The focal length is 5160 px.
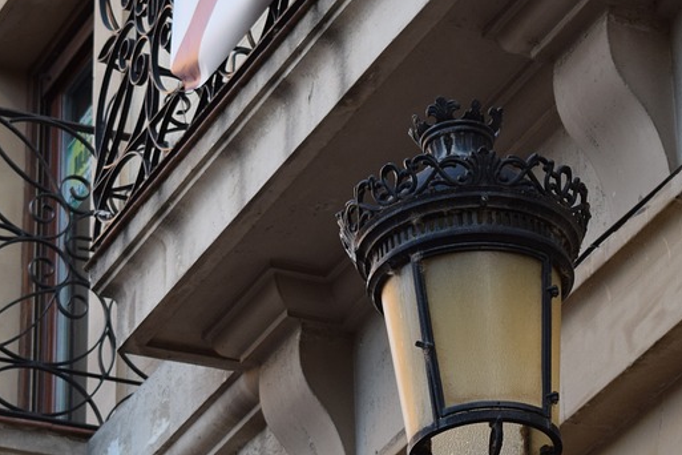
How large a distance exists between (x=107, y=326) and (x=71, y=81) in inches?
137

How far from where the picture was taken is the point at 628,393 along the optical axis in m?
10.5

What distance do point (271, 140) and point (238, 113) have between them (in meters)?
0.21

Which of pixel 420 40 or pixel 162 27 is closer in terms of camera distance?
pixel 420 40

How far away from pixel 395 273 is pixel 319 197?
3.62m

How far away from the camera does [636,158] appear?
10.8 meters

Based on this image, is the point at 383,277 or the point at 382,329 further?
the point at 382,329

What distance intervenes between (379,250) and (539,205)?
0.29 m

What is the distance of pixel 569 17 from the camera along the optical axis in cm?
1098

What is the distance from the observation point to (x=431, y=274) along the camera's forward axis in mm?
8496

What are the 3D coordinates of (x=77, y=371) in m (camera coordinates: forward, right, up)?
(15.32, -0.78, -0.43)

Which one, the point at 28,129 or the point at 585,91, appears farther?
the point at 28,129

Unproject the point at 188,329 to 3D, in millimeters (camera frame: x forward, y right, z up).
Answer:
(13145, -389, -259)

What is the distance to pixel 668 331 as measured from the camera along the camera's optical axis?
1011 cm

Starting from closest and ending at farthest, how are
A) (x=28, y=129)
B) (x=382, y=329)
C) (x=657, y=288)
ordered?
(x=657, y=288) → (x=382, y=329) → (x=28, y=129)

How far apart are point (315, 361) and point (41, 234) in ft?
14.1

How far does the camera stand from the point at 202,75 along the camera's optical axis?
43.2 ft

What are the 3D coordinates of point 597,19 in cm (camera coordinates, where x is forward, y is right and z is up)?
(1091, 54, 44)

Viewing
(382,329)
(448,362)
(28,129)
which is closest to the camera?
(448,362)

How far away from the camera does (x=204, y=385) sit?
46.0 ft

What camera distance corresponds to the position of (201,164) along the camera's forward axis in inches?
494

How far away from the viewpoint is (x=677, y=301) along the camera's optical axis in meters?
10.1

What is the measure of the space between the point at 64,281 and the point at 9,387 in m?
0.66
